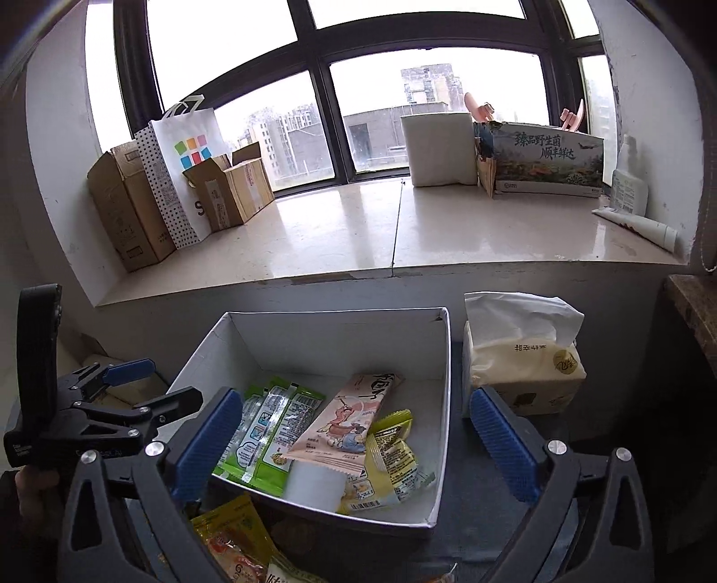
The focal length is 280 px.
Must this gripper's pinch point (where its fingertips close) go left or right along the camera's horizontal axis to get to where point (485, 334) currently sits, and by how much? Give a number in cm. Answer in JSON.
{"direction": "right", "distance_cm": 13.5}

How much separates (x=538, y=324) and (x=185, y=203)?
0.81 meters

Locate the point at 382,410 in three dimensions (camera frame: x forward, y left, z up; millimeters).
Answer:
(317, -35, -120)

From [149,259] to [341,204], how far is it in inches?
23.43

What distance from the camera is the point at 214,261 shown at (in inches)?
20.04

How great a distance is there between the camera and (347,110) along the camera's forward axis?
2.194 ft

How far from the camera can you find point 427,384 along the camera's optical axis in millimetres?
332

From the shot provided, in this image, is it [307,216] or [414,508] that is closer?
[414,508]

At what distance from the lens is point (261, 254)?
46.7 cm

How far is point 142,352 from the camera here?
2.101ft

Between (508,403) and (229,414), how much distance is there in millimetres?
268

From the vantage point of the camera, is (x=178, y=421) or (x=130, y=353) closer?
(x=178, y=421)

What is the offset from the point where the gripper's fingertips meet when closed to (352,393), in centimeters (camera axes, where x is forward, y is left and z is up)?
(17.6, 0.2, -5.8)

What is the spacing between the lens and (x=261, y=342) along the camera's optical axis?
1.209 ft

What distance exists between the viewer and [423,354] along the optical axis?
0.31 m

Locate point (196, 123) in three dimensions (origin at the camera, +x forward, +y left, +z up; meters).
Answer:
(0.604, 0.487, 0.578)

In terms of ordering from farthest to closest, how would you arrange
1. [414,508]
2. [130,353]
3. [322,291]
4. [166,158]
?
1. [130,353]
2. [166,158]
3. [322,291]
4. [414,508]

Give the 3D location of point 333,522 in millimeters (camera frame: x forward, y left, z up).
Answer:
(180, 17, -176)

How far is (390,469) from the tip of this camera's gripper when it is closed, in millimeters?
146

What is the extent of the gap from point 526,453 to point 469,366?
206mm

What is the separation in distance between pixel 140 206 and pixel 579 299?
0.98 m

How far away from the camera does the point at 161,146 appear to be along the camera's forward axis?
19.49 inches

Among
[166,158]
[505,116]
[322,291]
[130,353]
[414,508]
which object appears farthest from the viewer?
[130,353]

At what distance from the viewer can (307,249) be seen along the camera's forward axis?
1.428ft

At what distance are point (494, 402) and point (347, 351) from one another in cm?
24.7

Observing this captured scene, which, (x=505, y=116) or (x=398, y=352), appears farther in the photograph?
(x=505, y=116)

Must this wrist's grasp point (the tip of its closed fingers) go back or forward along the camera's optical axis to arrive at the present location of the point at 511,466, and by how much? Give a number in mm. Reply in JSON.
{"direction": "back", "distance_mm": 58}
